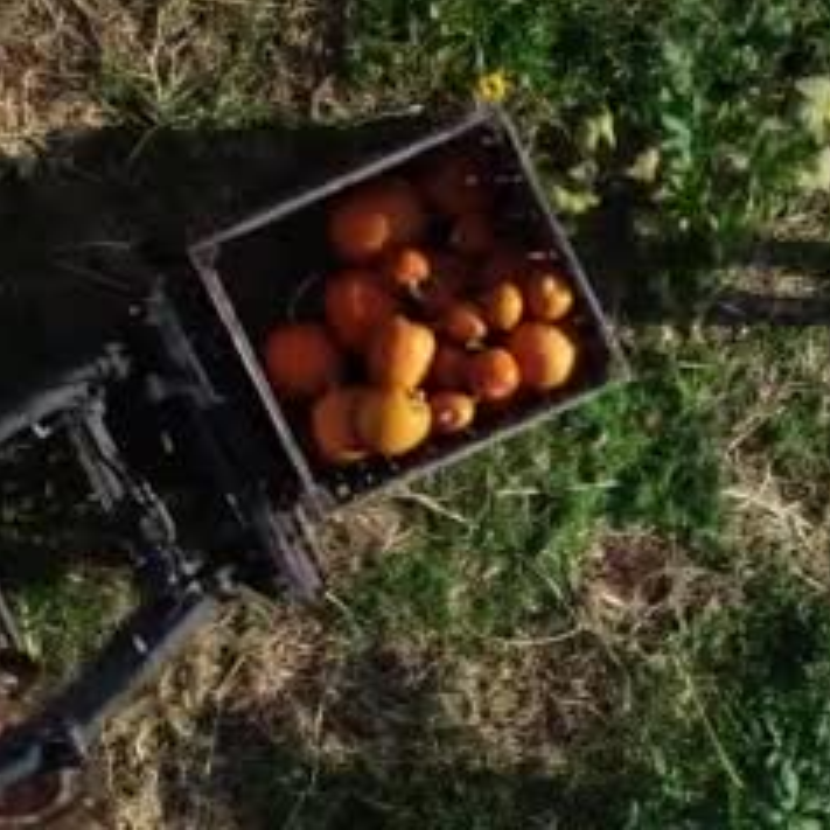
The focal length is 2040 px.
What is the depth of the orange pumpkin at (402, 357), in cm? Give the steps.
Endpoints: (400, 315), (401, 390)
Actual span ~ 16.2 cm
Apparent span = sqrt((401 - 400)**2 + (390 - 315)**2) = 75 px
Distance from the camera = focal length * actual span / apparent span = 2040 * 16.2 / 75 = 440.6 cm
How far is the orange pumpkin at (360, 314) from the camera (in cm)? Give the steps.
Endpoints: (382, 277), (330, 332)
Actual span ~ 17.0 cm
Apparent span = sqrt((382 - 330)**2 + (332 - 277)**2) = 76 px
Distance from the camera = focal length * actual span / apparent span = 2040 * 17.0 / 76 = 456.3 cm
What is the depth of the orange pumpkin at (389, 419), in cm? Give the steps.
Endpoints: (355, 423), (433, 423)
Actual span ~ 16.8 cm
Apparent span = 433 - 355 = 78 px
Distance from the camera = focal length * actual span / apparent span = 2040 * 16.8 / 78 = 439.4 cm
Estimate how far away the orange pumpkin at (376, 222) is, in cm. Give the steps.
Endpoints: (329, 244), (422, 198)
Actual span ~ 23.7 cm
Apparent span = sqrt((422 - 329)**2 + (244 - 198)**2) = 104 px
Distance from the camera = focal length * actual span / apparent span = 2040 * 23.7 / 104 = 464.9 cm
